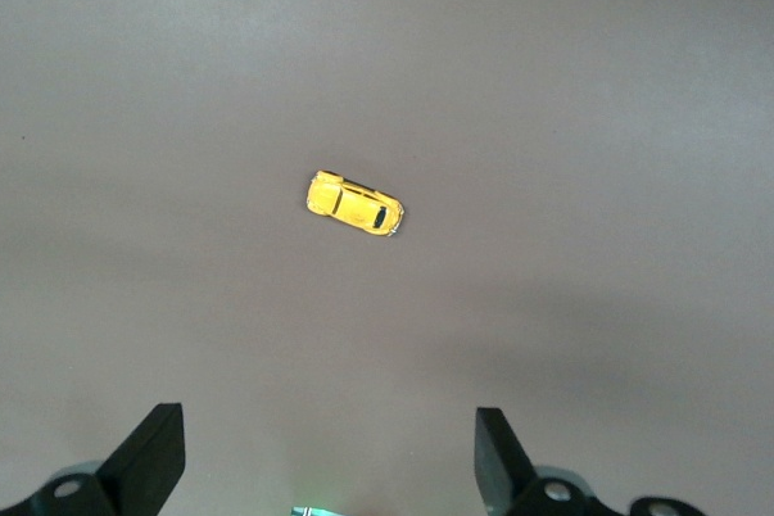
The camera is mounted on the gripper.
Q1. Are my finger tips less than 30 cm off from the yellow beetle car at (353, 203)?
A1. nope

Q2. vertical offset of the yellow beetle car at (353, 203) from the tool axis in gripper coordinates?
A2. up 5.2 cm

